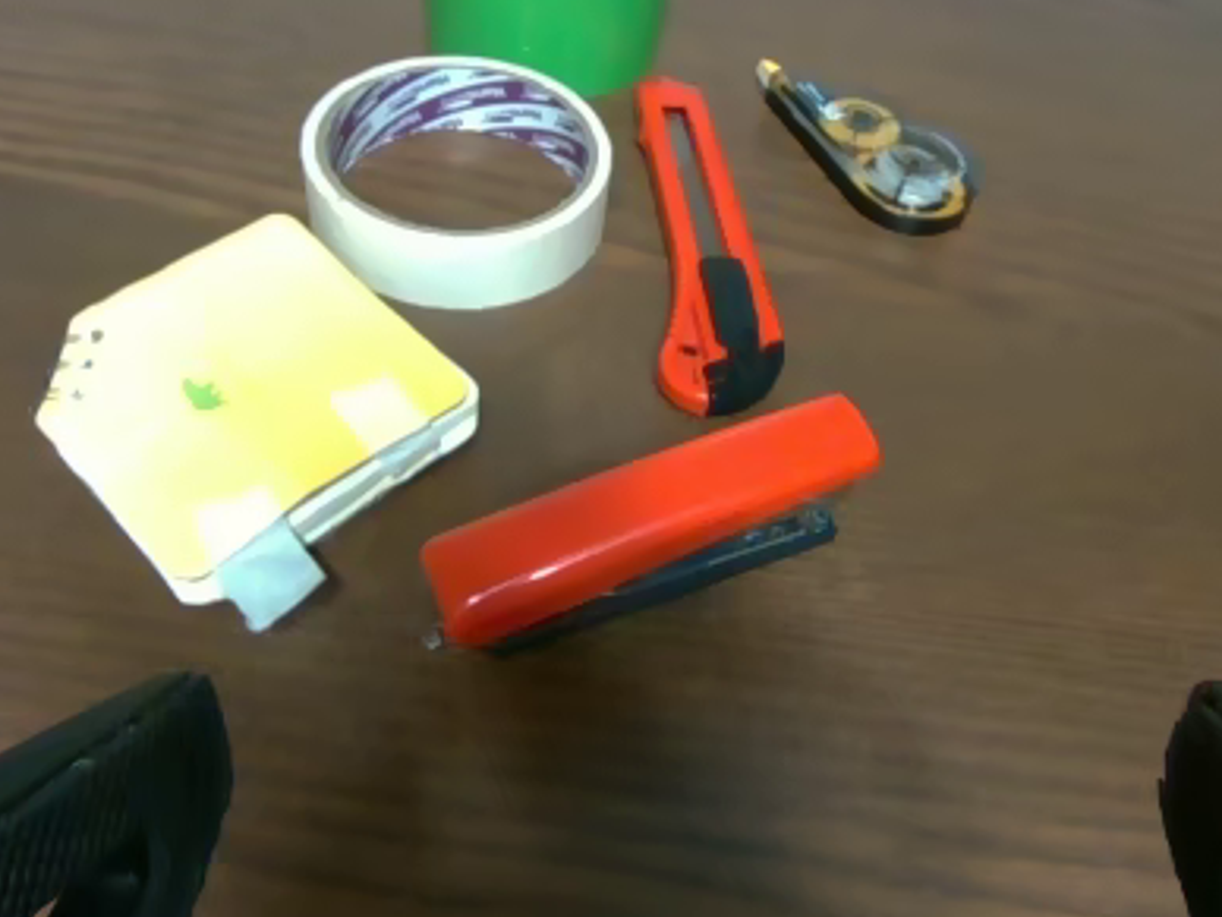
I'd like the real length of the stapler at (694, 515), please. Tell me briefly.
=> 10.9 centimetres, roughly.
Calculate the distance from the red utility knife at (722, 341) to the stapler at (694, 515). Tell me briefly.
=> I get 6.4 centimetres.
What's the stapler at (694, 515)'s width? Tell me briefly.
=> Something like 3.3 centimetres.
